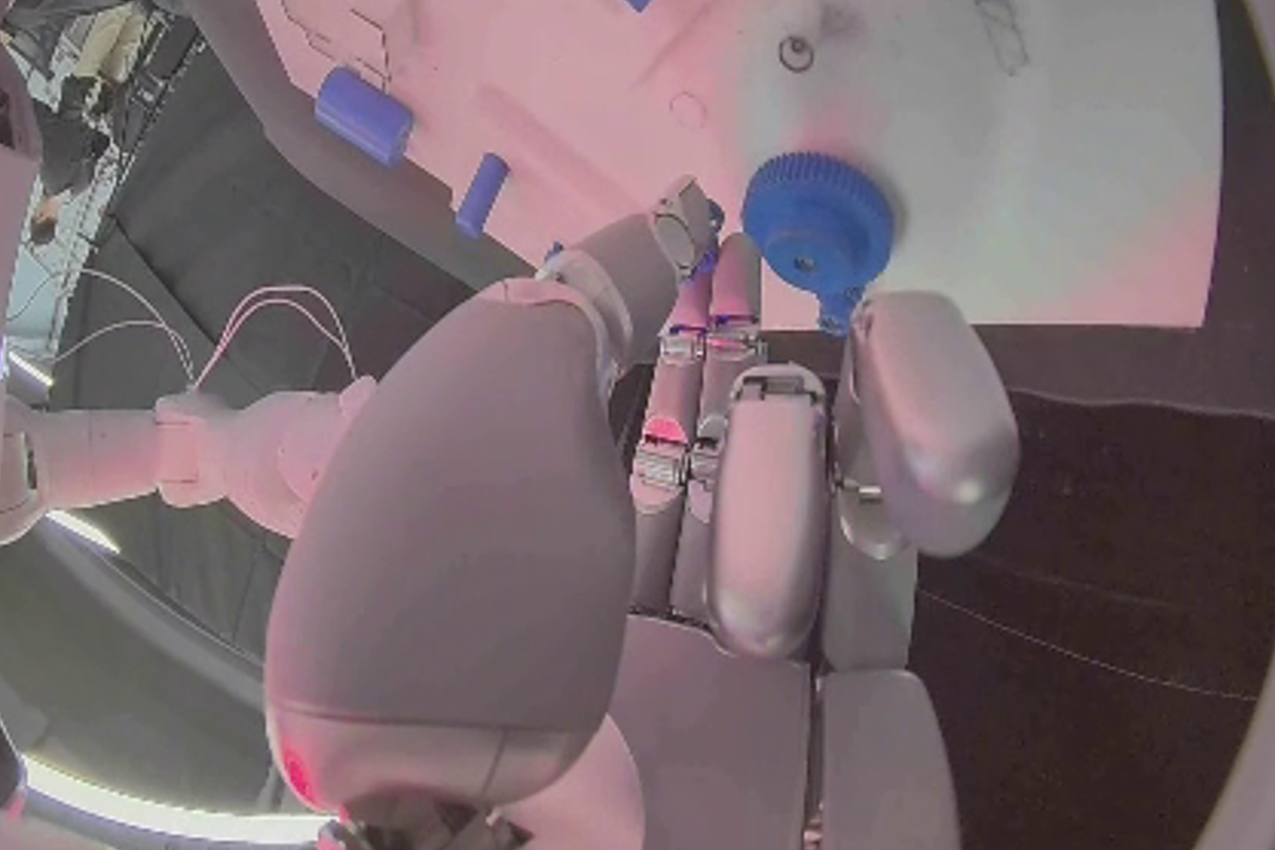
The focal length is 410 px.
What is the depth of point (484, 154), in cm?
21.7
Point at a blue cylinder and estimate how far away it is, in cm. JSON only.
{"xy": [490, 178], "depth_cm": 21.3}
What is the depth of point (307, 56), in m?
0.223
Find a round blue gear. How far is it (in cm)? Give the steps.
Position in the image: (820, 224)
Edge pixels: (766, 162), (872, 281)
Span in pixels = √((872 − 766)² + (281 − 162)²) = 159 px
Physical span ≈ 5.5 cm
Depth = focal length × physical span ÷ span in pixels = 410 × 5.5 ÷ 159 = 14.2 cm
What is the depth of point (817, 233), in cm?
13.1
